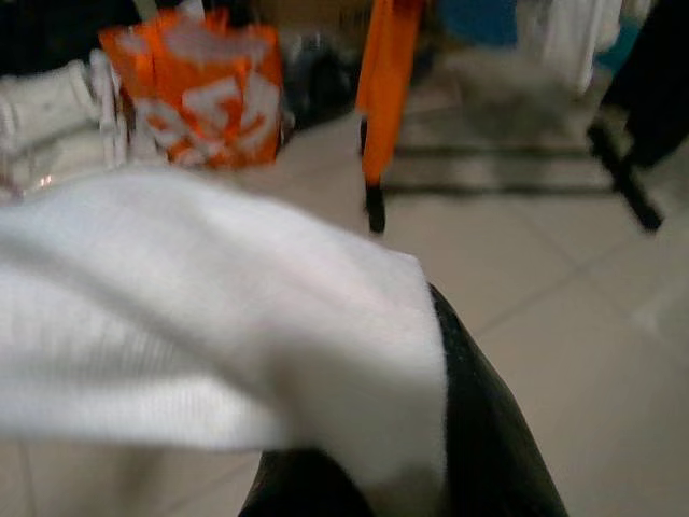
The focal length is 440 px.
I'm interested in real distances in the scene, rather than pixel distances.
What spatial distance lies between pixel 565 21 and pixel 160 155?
2.833 feet

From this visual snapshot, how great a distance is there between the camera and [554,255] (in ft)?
3.097

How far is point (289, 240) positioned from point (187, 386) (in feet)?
0.082

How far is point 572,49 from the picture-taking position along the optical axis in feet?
2.153

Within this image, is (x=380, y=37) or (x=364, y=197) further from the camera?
(x=364, y=197)

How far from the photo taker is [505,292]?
88.8 centimetres

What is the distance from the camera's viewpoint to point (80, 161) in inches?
40.36

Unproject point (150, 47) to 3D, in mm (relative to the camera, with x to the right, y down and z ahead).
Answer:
(-390, -413, 881)

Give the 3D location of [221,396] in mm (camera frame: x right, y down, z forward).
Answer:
(-17, 21, 62)

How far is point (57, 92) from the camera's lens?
3.615 feet

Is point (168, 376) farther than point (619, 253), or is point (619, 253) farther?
point (619, 253)

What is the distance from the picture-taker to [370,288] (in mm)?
64

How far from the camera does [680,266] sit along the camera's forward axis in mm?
938

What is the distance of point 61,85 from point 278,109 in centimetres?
60.0

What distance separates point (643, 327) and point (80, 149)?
1.299m

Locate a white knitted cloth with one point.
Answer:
(215,322)

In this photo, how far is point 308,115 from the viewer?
3.643 feet
